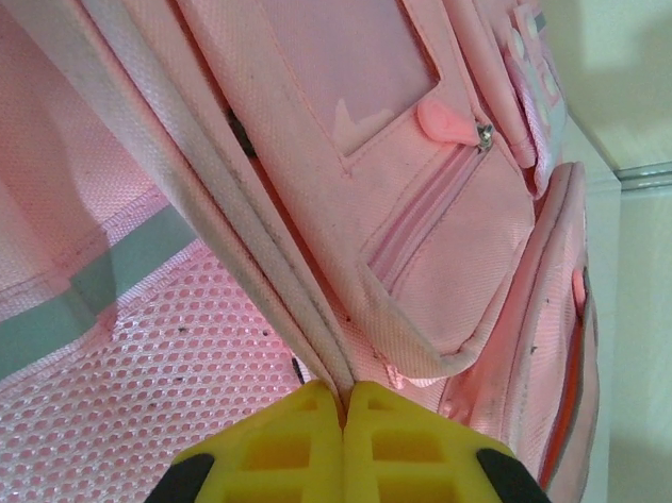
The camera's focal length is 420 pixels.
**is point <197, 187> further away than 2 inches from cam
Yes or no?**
yes

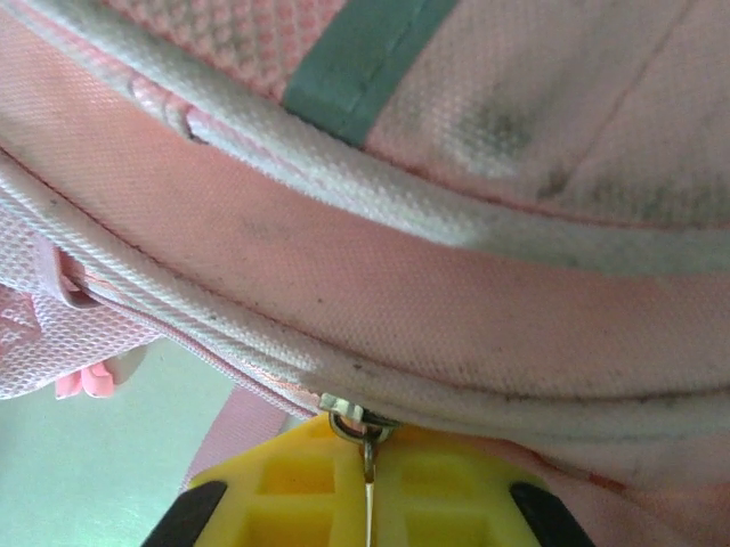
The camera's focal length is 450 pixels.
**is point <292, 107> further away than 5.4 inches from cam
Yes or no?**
no

